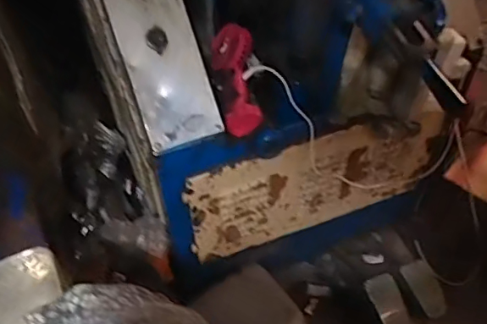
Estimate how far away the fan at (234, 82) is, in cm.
93.8
